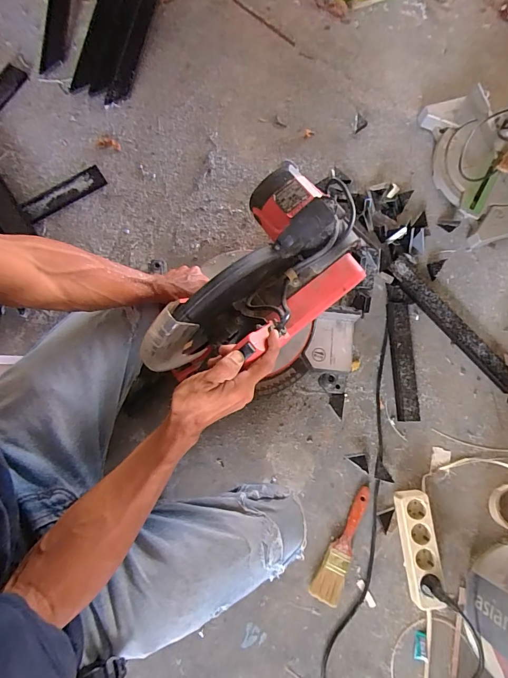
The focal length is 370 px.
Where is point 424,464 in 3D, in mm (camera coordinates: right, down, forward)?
(351, 259, 771)

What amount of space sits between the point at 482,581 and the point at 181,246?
0.891 meters

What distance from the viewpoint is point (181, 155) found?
2.906 ft

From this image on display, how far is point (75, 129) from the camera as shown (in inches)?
34.87

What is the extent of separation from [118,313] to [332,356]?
0.407 meters

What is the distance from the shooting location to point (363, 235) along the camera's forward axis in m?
0.865

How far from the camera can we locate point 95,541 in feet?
1.243

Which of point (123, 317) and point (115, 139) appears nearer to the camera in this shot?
point (123, 317)

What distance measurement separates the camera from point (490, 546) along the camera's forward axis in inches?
29.00

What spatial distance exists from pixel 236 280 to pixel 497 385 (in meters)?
0.660

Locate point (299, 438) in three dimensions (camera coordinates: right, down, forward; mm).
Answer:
(94, 206, 774)

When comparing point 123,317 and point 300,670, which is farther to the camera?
point 300,670

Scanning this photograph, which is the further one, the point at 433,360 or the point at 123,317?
the point at 433,360

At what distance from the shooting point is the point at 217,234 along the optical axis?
0.854 m

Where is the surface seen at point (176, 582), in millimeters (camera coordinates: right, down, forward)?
(-98, 308, 473)

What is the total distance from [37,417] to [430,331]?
2.499 feet

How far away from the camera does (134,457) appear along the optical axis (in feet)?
1.392

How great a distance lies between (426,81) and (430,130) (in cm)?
13.9

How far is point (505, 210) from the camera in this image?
84.5 cm

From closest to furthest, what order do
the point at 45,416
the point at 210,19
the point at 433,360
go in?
the point at 45,416 → the point at 433,360 → the point at 210,19

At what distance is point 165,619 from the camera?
46.2 cm

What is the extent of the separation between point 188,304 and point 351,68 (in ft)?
2.789

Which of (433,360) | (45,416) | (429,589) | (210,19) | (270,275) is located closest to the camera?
(45,416)
